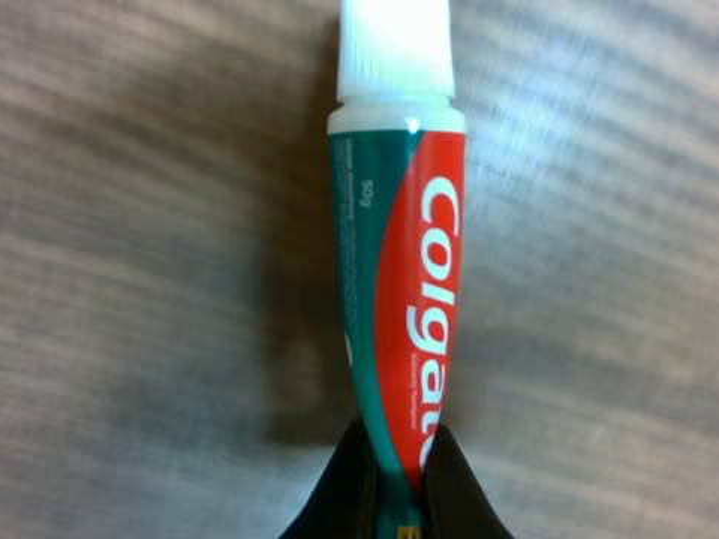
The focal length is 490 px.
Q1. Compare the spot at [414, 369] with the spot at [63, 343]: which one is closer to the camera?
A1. Closer: the spot at [414, 369]

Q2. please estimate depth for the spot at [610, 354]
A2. Looks like 99 millimeters.

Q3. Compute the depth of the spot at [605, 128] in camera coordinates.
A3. Roughly 91 millimeters.

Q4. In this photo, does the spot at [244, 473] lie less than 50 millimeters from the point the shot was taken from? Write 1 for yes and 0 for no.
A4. 0

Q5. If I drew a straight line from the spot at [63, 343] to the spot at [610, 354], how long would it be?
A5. The distance is about 112 millimeters.

